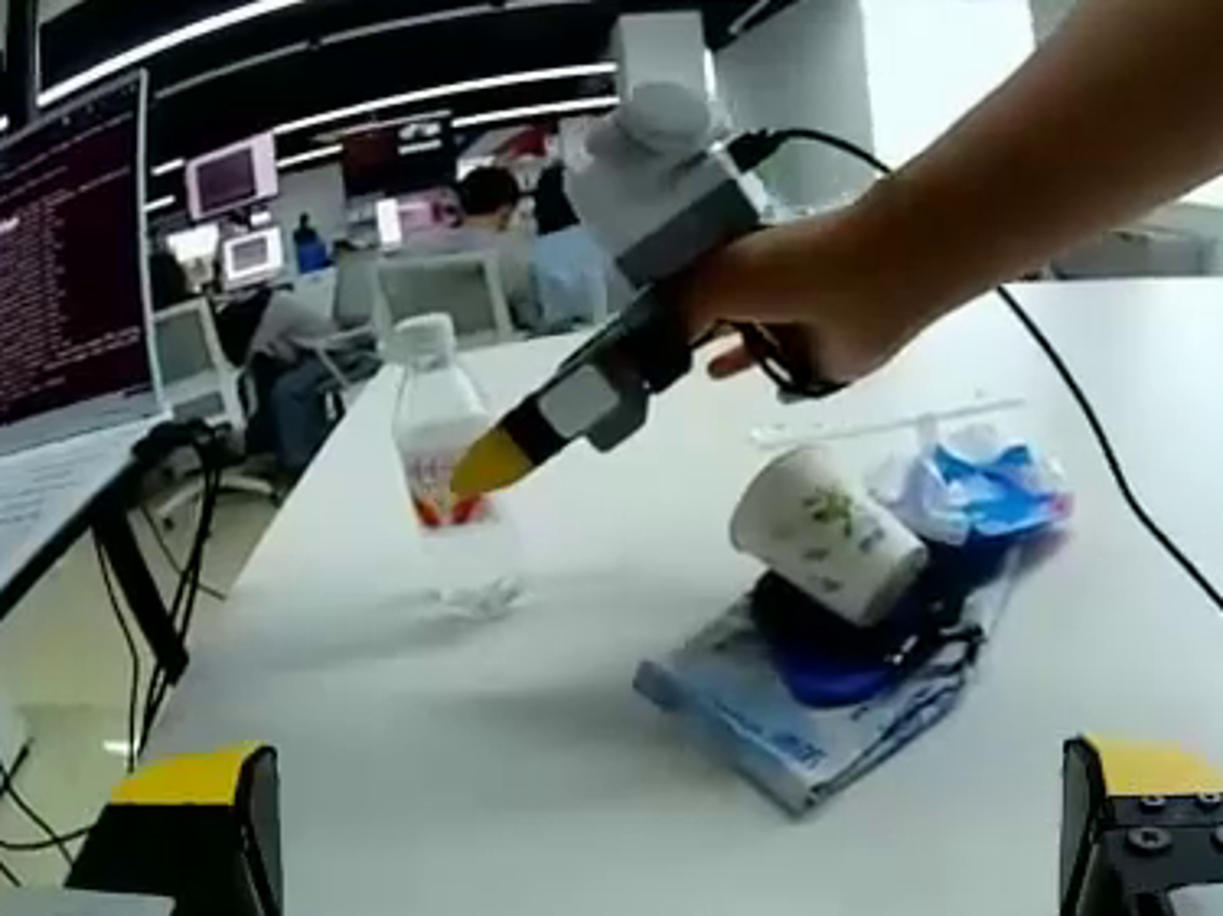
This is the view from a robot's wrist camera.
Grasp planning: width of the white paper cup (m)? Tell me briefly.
Maybe 0.060 m.
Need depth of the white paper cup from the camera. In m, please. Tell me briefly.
Close to 0.326 m.
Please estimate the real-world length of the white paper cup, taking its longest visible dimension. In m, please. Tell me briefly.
close to 0.092 m
